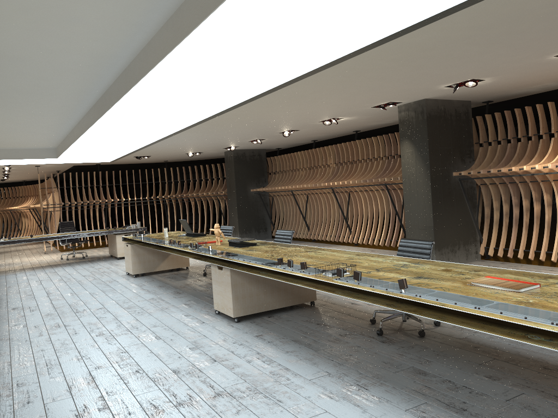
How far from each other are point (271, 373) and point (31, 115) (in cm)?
526

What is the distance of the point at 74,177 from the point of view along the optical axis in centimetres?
2490

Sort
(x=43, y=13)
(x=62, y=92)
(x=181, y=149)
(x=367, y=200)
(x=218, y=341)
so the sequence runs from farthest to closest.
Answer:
(x=181, y=149) → (x=367, y=200) → (x=62, y=92) → (x=218, y=341) → (x=43, y=13)

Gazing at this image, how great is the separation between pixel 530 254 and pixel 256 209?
850 cm

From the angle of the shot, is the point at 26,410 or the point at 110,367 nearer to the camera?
the point at 26,410

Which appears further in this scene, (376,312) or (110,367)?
(376,312)

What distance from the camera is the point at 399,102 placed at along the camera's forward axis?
8026 millimetres

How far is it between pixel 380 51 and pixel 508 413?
11.2ft

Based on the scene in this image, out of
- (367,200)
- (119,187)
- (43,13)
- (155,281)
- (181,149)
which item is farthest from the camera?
(119,187)

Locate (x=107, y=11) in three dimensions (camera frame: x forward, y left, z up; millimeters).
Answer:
(3345, 1186, 1310)

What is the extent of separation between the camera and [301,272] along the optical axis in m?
4.02

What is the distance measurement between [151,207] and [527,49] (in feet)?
70.0

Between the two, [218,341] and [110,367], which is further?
[218,341]

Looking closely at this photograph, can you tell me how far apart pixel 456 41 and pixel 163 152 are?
10.4m

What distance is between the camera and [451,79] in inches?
254

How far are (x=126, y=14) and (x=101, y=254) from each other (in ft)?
37.0

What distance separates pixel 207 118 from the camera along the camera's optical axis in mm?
6791

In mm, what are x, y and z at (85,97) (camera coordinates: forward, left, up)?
(5955, 2381, 1278)

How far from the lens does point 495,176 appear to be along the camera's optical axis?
7580 millimetres

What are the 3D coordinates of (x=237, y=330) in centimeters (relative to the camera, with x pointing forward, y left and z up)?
(514, 44, -138)

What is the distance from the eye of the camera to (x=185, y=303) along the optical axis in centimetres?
658

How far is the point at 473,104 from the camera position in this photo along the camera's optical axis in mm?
8805

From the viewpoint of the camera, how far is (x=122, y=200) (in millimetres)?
15880
